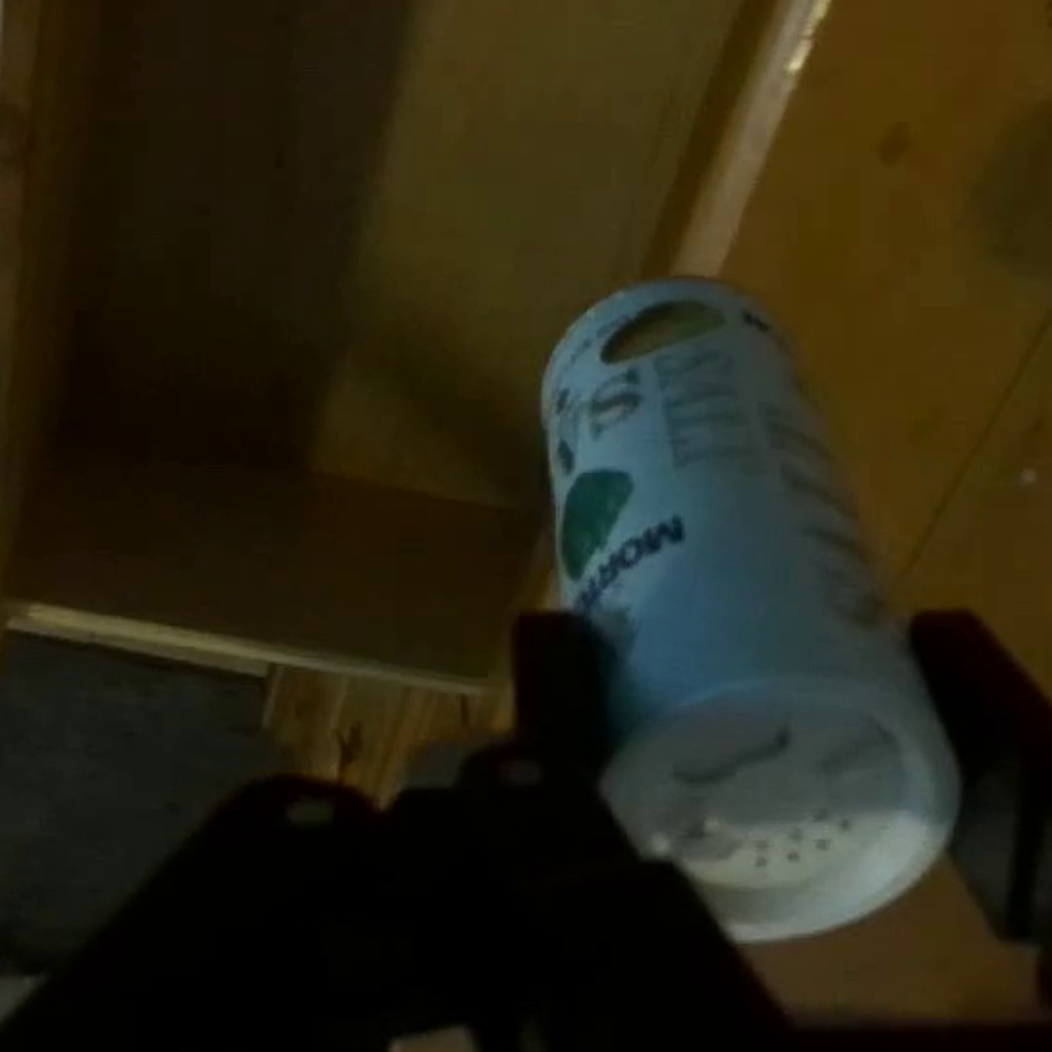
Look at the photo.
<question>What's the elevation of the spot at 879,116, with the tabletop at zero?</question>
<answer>Its height is 0.0 centimetres.</answer>
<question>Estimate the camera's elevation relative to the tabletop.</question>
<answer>The camera is at 28.4 centimetres.</answer>
